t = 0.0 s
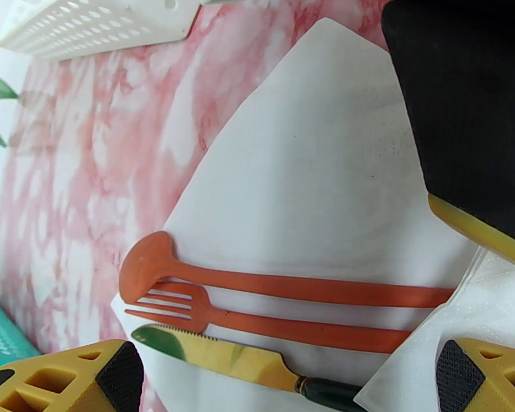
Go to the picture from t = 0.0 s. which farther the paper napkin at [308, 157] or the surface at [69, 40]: surface at [69, 40]
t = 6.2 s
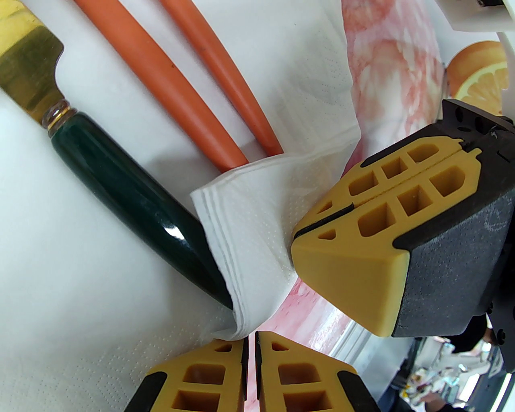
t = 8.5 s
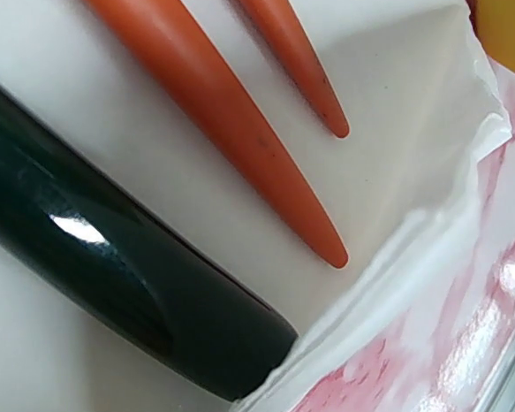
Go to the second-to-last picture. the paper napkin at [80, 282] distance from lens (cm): 5.3
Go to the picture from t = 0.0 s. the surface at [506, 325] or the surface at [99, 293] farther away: surface at [99, 293]
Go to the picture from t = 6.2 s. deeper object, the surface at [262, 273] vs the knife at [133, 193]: surface at [262, 273]
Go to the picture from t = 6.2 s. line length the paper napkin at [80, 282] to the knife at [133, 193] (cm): 2.6
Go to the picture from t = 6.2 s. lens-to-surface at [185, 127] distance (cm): 6.2
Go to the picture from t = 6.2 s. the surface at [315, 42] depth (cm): 9.2
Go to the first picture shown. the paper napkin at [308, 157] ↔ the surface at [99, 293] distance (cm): 16.8
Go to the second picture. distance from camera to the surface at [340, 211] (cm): 7.7
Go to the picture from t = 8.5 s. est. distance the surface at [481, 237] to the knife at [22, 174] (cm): 12.4
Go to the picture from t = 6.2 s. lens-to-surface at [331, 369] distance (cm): 6.2
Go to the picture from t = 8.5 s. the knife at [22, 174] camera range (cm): 5.3
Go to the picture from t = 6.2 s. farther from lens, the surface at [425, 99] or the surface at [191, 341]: surface at [425, 99]
